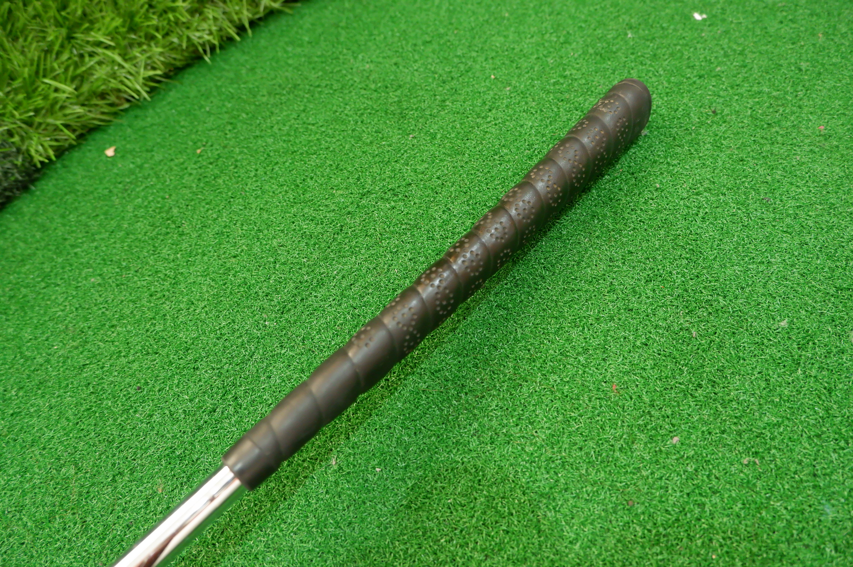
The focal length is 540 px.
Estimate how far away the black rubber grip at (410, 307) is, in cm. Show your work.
Endpoints: (238, 477), (647, 91)
Physical size ≈ 26.3 cm
Size in pixels = √((647 - 238)² + (477 - 91)²) = 562 px
Depth = focal length × physical size / size in pixels = 540 × 26.3 / 562 = 25.3 cm
